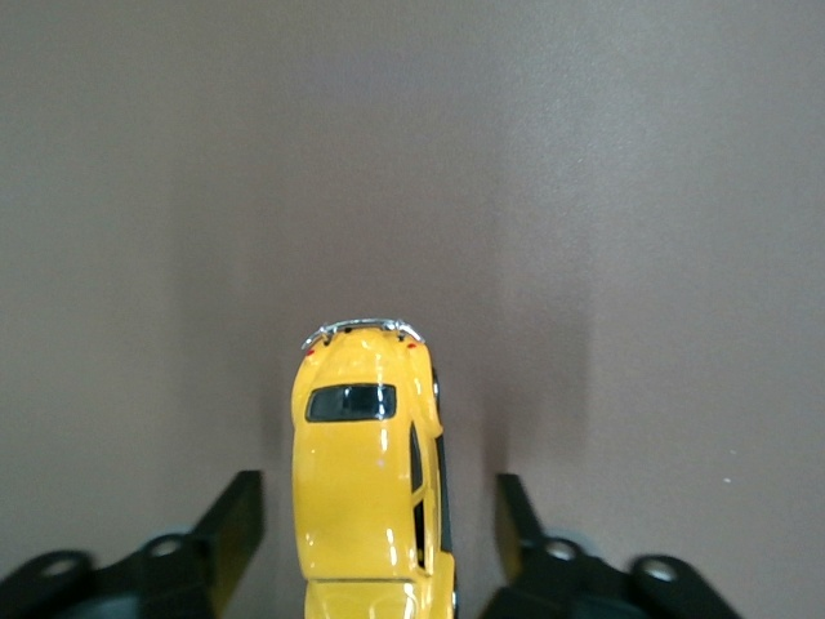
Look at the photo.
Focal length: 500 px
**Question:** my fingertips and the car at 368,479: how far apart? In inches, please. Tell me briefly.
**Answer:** Straight-line range from the fingertips to the car at 368,479: 1.8 inches.

